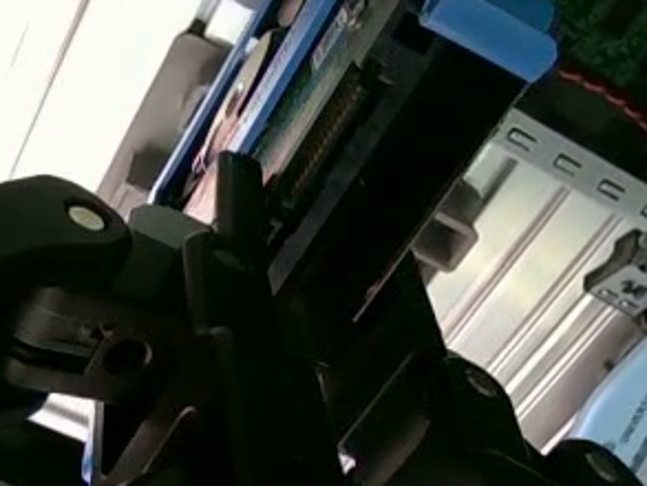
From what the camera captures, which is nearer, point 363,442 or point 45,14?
point 363,442

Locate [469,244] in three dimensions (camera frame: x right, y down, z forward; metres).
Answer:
(0.082, 0.001, 0.509)

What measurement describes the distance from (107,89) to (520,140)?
0.832 ft

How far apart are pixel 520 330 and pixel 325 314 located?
470 mm

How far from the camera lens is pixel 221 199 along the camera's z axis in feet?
0.436

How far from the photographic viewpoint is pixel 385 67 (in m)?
0.135

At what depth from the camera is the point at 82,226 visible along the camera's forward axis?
0.106 m

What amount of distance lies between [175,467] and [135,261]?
34 millimetres

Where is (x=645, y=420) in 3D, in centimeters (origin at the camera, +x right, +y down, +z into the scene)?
(20.8, 11.6, 58.2)

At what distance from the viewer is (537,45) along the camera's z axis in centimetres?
12.4

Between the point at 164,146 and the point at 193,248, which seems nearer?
the point at 193,248

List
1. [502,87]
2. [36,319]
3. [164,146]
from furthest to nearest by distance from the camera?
[164,146] > [502,87] > [36,319]

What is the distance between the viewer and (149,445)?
0.333 ft

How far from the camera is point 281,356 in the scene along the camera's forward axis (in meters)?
0.099

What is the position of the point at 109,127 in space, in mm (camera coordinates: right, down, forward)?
(-125, -67, 505)

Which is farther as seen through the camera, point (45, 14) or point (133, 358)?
point (45, 14)

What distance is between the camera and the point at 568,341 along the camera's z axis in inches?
23.54

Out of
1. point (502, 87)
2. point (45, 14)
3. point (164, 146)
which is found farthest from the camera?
point (164, 146)

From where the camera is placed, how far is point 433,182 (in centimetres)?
13.5

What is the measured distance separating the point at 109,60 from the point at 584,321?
34.5 centimetres

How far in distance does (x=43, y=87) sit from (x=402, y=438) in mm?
422

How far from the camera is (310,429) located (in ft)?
0.295

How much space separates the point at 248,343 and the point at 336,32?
0.254 feet
